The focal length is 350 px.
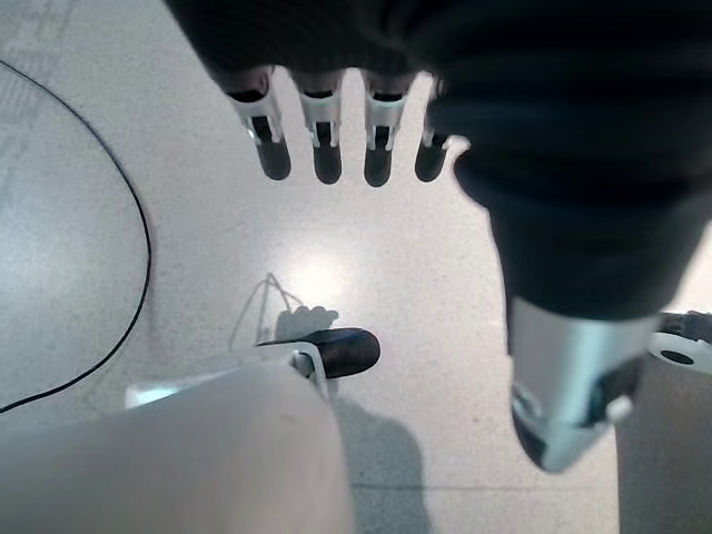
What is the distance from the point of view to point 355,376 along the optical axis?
1.751ft

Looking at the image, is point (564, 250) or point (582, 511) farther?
point (582, 511)

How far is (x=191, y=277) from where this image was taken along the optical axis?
52.0cm

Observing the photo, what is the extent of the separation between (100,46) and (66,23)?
7.2 cm

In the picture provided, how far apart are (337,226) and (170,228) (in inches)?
10.08

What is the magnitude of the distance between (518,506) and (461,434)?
0.142 m

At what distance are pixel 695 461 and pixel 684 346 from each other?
0.238 metres

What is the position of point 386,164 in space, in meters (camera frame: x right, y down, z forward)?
(0.013, -0.069, 0.193)

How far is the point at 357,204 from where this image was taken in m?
0.590

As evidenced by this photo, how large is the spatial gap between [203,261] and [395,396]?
14.24 inches

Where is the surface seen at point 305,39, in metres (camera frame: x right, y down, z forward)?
(-0.012, -0.053, 0.074)

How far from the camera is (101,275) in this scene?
500 mm

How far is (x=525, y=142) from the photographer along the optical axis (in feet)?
0.198

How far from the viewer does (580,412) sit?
0.301ft

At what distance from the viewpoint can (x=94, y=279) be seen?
0.498m

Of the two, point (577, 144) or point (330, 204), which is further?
point (330, 204)

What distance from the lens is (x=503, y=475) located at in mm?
545

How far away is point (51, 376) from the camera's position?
1.536ft

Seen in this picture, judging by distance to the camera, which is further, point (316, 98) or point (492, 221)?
point (316, 98)

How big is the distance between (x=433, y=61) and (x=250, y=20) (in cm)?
3.9

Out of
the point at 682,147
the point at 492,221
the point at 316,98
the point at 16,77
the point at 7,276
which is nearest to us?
the point at 682,147

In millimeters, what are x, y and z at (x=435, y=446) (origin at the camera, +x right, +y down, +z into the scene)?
(111, 247, 535)

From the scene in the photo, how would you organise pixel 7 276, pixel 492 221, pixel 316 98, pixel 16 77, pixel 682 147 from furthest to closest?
pixel 16 77, pixel 7 276, pixel 316 98, pixel 492 221, pixel 682 147
